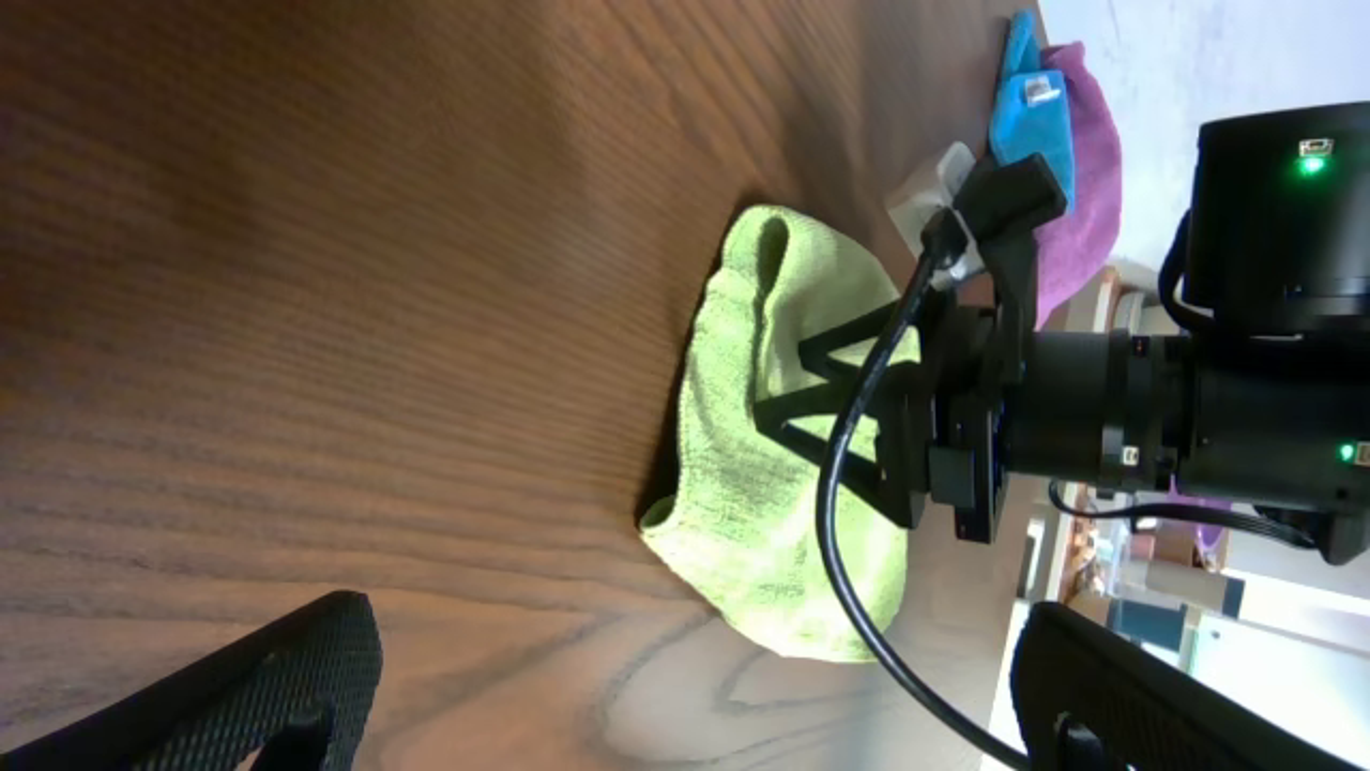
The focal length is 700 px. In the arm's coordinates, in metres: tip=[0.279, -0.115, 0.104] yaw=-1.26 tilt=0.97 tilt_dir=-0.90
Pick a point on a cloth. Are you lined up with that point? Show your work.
Cloth: pixel (739, 459)
Going straight down, the gripper lands at: (286, 478)
Gap right in the image ≈ 0.182 m
Gap up in the image ≈ -0.032 m (measured in the arm's xy plane; from this camera angle, the point appears above the landing spot)
Image right, in the arm's axes = (cos(yaw), sin(yaw)) = (cos(-1.26), sin(-1.26)) = (0.306, -0.952)
Image up, in the arm's axes = (-sin(yaw), cos(yaw)) = (0.952, 0.306)
Move = gap right × image right + gap up × image up = 0.182 × (0.306, -0.952) + (-0.032) × (0.952, 0.306) = (0.025, -0.183) m
Target = tip + move = (0.279, -0.115) + (0.025, -0.183) = (0.304, -0.298) m
Length of the move = √(0.025² + (-0.183)²) = 0.185 m
Lined up (within 0.02 m)? 0.185 ≥ 0.02, so no
